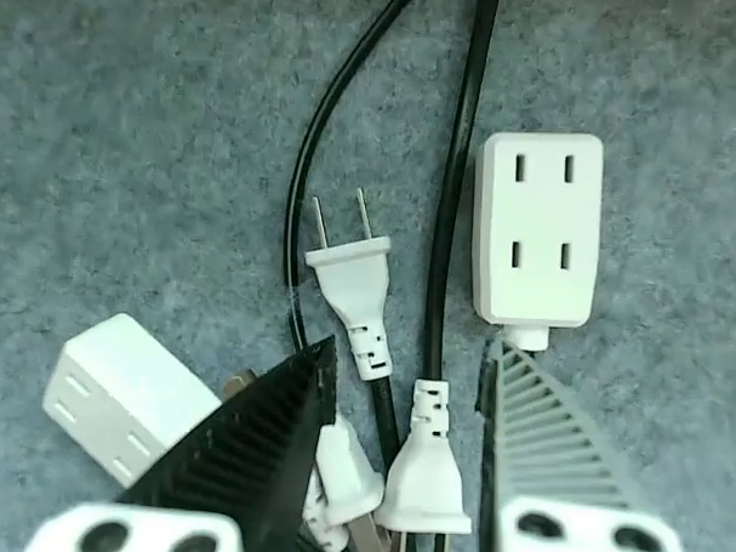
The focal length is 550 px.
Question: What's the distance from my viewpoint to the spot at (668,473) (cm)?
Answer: approximately 15.0 cm

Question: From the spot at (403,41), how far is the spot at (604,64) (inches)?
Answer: approximately 2.3 in

